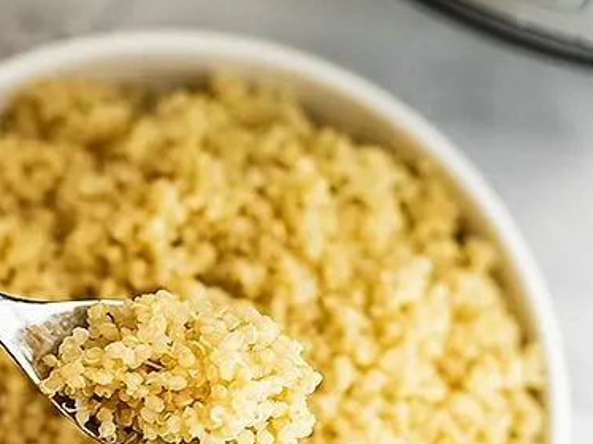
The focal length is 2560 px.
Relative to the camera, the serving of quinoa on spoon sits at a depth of 0.466 metres.
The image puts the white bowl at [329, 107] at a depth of 0.560 metres.
